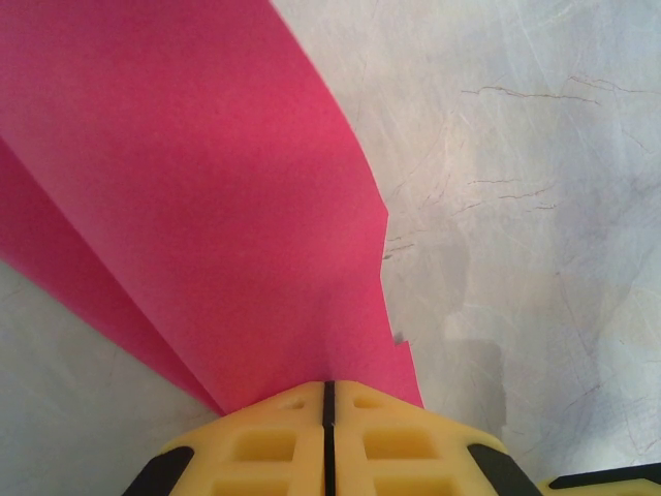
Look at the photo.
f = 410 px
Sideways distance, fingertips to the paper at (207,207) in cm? left 2.3 cm
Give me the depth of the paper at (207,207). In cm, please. about 7.6 cm
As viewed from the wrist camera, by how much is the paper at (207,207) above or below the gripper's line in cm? up 4.6 cm
